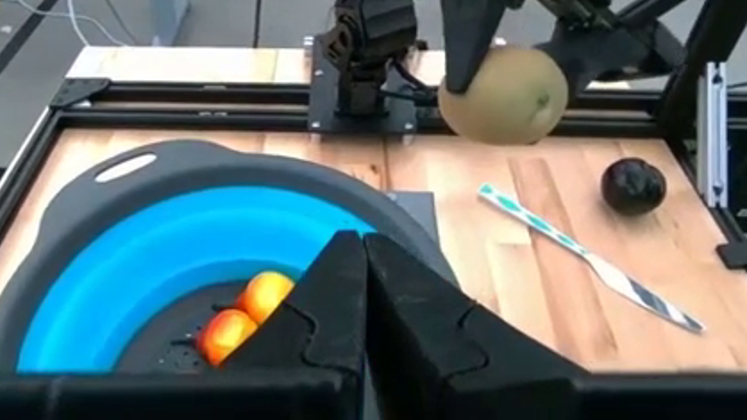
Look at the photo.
With two side-by-side cameras at this spot, which would have the smaller pixel offset between views: the tiny round orange fruit seen at (231, 326) or the dark fruit seen at (633, 183)? -> the dark fruit
Stretching a string straight from the camera to each, which of the dark fruit seen at (633, 183) or the tiny round orange fruit seen at (231, 326) needs more string? -> the dark fruit
If the arm was aimed at the dark fruit seen at (633, 183) but stopped at the tiny round orange fruit seen at (231, 326), on which side of its target did it miss, right or left? -> left
Sorting detections by x ascending, would the dark fruit seen at (633, 183) come after or before an object sitting exactly at the image centre? -> after
